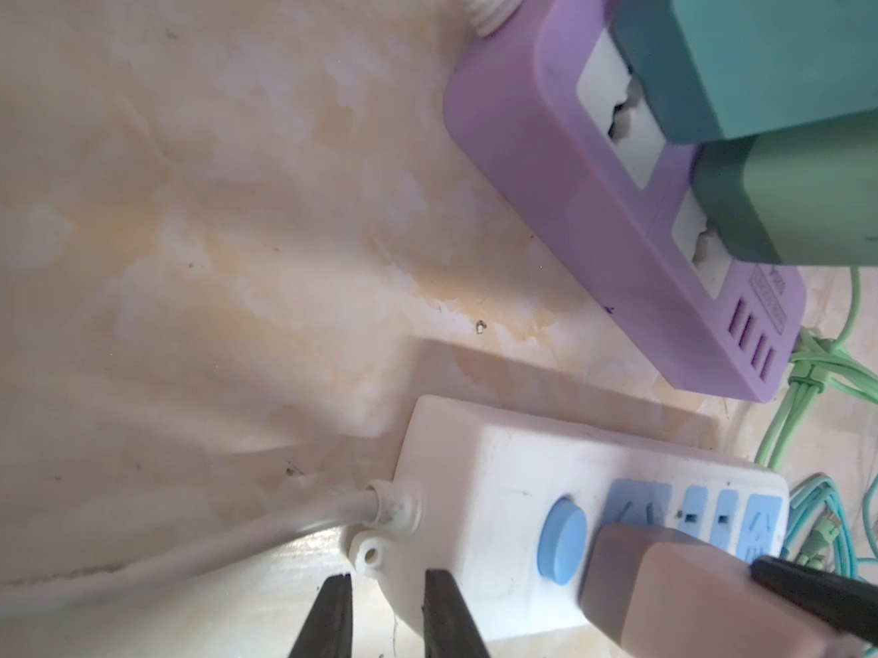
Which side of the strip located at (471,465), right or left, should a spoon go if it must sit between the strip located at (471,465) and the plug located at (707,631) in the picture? Right
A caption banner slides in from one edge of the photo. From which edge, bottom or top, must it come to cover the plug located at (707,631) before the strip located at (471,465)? Bottom
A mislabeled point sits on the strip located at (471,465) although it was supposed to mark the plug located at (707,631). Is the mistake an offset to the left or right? Left
